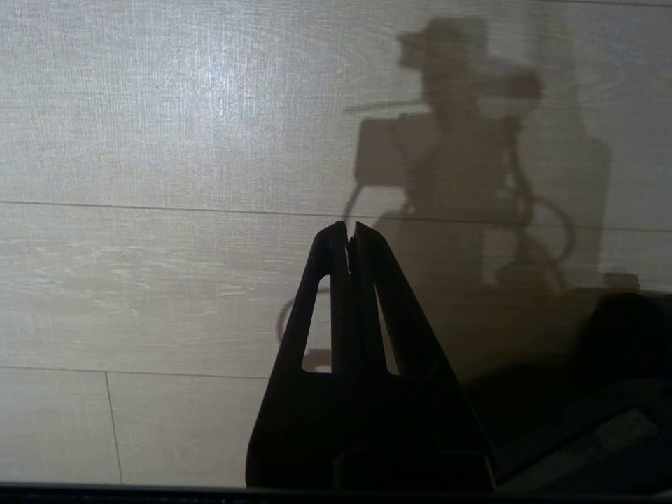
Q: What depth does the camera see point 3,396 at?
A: The estimated depth of point 3,396 from the camera is 51.1 centimeters.
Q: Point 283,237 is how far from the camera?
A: The depth at point 283,237 is 45.4 centimeters.
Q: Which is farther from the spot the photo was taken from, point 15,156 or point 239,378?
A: From the camera's viewpoint, the farther of point 15,156 and point 239,378 is point 239,378.
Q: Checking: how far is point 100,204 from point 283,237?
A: The segment joining point 100,204 and point 283,237 has a length of 18.2 centimeters.
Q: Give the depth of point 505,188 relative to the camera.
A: From the lens, point 505,188 is about 44.8 centimeters away.
